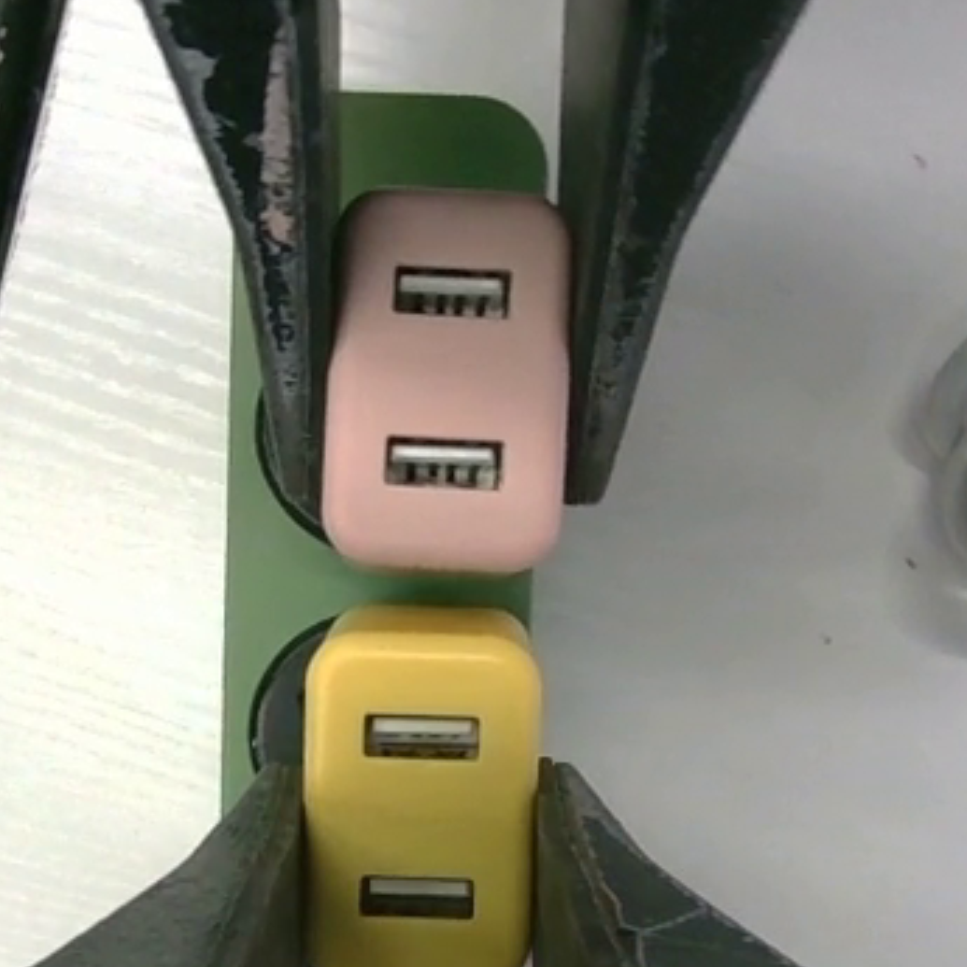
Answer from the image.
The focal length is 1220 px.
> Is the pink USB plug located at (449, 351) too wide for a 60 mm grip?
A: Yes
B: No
B
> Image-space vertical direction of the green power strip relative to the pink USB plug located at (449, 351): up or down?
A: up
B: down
A
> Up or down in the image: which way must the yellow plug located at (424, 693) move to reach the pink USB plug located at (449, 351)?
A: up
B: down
A
